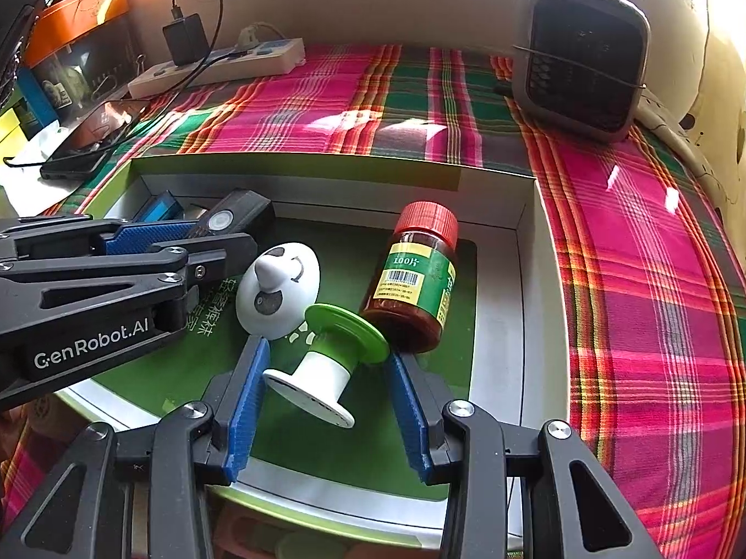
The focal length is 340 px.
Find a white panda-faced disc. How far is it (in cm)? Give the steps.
Location: (279, 287)
Opposite edges: (250, 334), (305, 245)
Size in pixels = √((305 − 250)² + (334 − 245)²) = 105 px
Real size ≈ 4.3 cm
Distance from the camera = focal length × real size ÷ size in pixels = 340 × 4.3 ÷ 105 = 13.9 cm
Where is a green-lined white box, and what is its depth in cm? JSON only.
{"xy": [529, 276], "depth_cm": 13.1}
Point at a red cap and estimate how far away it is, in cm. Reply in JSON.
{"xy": [427, 221], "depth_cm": 13.1}
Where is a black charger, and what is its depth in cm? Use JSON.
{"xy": [185, 39], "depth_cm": 34.9}
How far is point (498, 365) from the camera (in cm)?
11.8
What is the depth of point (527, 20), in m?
0.176
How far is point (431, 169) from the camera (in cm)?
14.7
